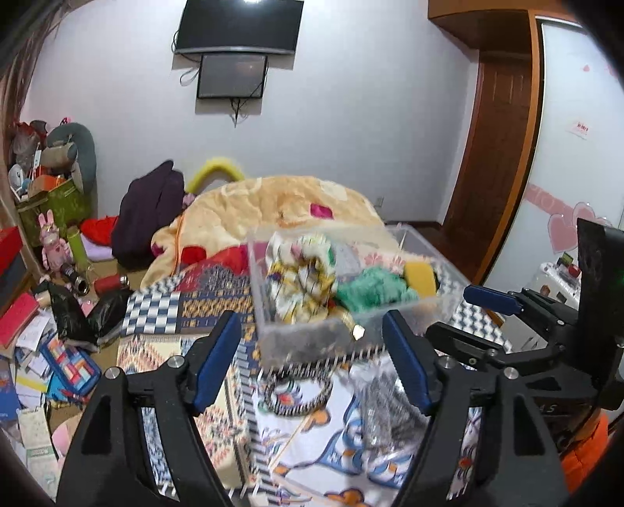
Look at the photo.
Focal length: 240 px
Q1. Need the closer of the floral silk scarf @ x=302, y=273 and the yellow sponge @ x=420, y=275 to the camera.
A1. Looking at the floral silk scarf @ x=302, y=273 and the yellow sponge @ x=420, y=275, the camera sits closer to the floral silk scarf.

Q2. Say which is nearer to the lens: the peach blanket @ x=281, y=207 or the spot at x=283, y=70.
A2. Of the spot at x=283, y=70 and the peach blanket @ x=281, y=207, the one nearer the lens is the peach blanket @ x=281, y=207.

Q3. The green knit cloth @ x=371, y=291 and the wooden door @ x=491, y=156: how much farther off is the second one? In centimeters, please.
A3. With the green knit cloth @ x=371, y=291 set to zero depth, the wooden door @ x=491, y=156 sits at 131.1 cm.

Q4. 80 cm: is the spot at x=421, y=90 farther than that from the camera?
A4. Yes.

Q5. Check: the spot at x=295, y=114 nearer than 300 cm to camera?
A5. Yes.

